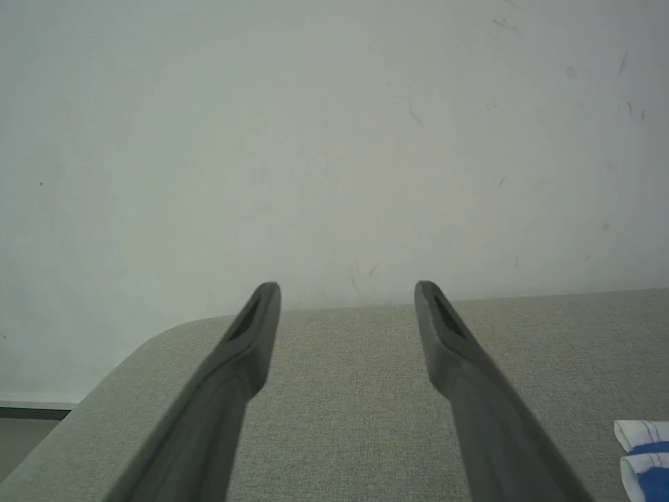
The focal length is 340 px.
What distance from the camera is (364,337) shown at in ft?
1.287

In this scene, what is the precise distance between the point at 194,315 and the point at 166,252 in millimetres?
138

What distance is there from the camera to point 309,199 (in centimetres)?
54.5

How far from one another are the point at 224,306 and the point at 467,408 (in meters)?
0.653

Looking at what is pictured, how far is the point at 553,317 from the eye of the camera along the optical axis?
0.349 metres

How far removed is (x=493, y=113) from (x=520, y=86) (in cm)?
4.6

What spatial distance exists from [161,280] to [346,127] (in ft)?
1.487

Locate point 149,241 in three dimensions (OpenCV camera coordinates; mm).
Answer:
(-329, -17, 635)

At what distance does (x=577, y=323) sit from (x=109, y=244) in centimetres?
73.9

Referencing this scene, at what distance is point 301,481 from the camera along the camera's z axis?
0.242m

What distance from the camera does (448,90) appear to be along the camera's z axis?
439mm

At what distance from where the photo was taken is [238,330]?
3.41 inches

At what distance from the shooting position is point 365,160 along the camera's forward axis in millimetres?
500

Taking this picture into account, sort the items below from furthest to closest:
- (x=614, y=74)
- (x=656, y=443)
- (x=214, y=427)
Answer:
(x=614, y=74)
(x=656, y=443)
(x=214, y=427)

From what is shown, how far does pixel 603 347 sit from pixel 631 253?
0.305 meters

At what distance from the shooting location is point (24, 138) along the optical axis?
1.920ft

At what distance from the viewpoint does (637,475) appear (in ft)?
0.603

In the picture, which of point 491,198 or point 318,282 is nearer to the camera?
point 491,198

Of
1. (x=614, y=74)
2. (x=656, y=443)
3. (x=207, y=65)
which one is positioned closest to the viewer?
(x=656, y=443)

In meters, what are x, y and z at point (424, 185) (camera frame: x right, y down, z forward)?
(0.133, -0.098, 0.501)

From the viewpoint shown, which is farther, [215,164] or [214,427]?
[215,164]

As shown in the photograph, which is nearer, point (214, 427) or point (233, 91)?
point (214, 427)

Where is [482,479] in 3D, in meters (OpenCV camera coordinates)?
(0.027, 0.041, 0.060)
